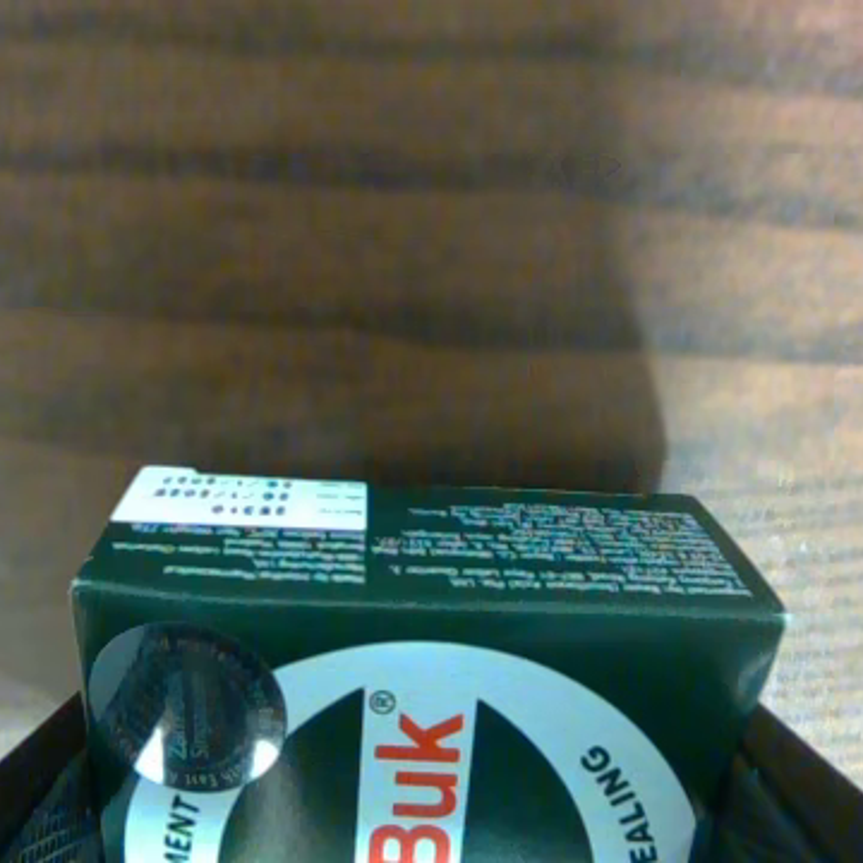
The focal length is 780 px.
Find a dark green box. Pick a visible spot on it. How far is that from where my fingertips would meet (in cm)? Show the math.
Where the fingertips would meet: pixel (371, 707), depth ≈ 9.5 cm
Dark green box: pixel (514, 638), depth ≈ 6.6 cm
Ahead = object depth − fingertip depth = 6.6 − 9.5 = -2.9 cm
Right of the fingertips ≈ 1.2 cm
Down from the fingertips ≈ -1.6 cm
Distance = √(ahead² + right² + down²) = √((-2.9)² + 1.2² + (-1.6)²) = 3.5 cm
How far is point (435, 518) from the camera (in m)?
0.079
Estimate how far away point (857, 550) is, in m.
0.103
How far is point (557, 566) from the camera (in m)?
0.072
